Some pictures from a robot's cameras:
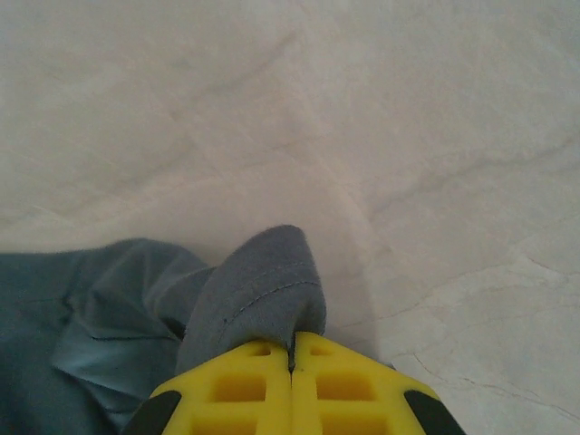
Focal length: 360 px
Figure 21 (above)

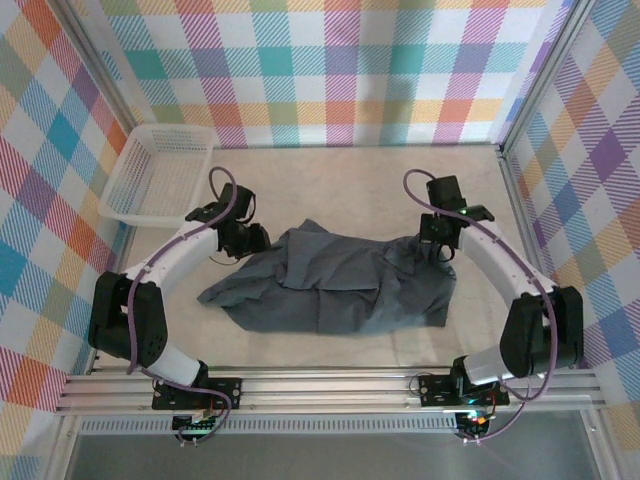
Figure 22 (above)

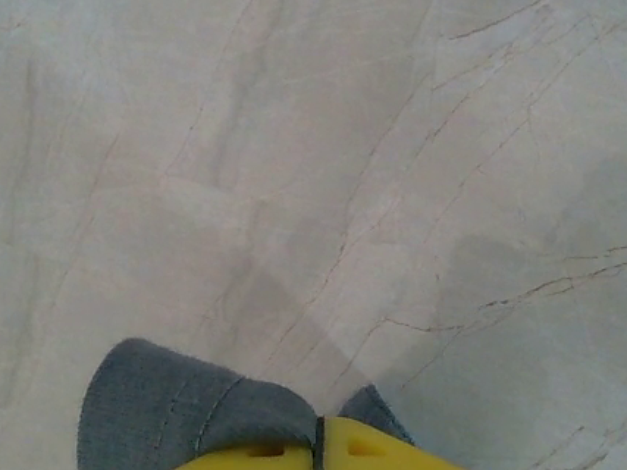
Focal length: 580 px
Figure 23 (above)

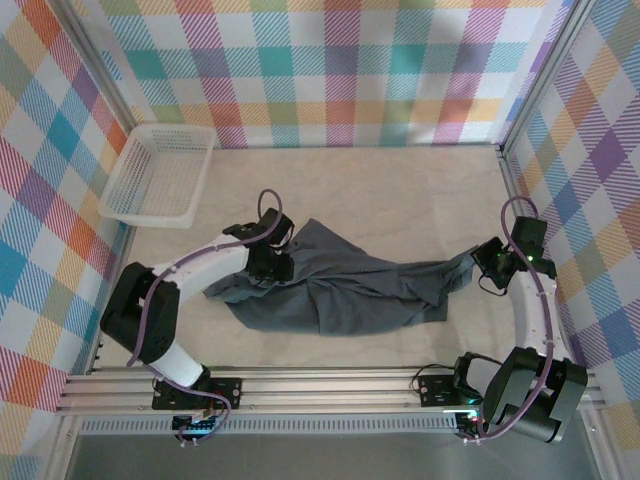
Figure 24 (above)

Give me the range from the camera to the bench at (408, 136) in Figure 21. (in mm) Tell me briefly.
About 227 millimeters from the camera.

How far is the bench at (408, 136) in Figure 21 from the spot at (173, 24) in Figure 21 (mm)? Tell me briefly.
Around 166 millimeters.

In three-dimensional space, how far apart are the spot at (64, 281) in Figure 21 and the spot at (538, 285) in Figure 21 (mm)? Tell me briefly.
Roughly 290 millimeters.

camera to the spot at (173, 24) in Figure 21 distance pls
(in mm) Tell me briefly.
Around 225 millimeters.

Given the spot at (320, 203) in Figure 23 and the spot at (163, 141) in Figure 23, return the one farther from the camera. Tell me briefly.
The spot at (163, 141) in Figure 23 is further.

